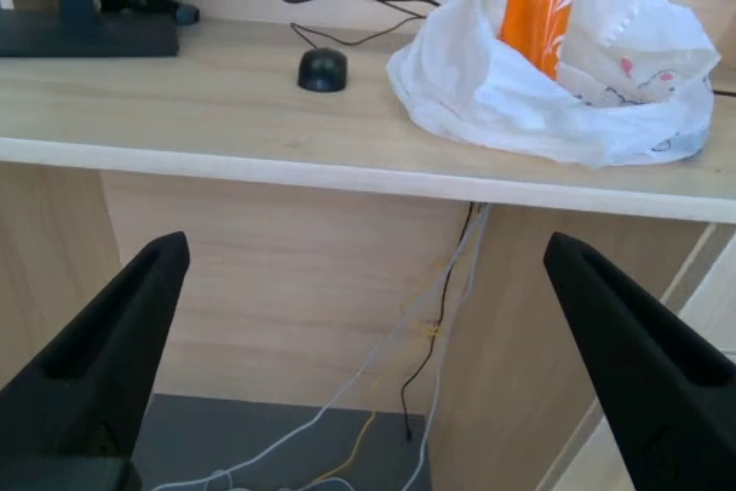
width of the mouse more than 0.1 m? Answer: Nope.
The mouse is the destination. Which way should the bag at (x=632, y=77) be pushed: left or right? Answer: Left.
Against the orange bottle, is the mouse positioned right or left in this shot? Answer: Left.
